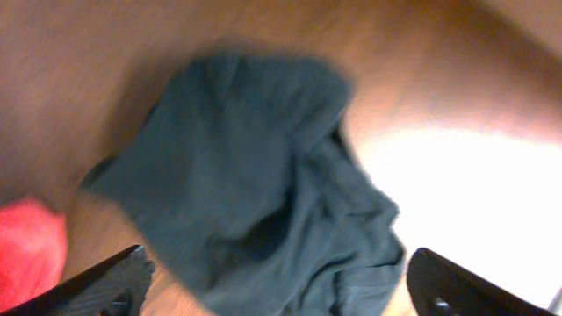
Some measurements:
Query: Is the dark garment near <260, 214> left or right of the robot hand?
Result: Left
Query: Is the cloth near <32, 227> left or right of the robot hand?
Result: Left
Query: how far ahead along the gripper direction is the cloth near <32, 227>
Result: 0.142 m
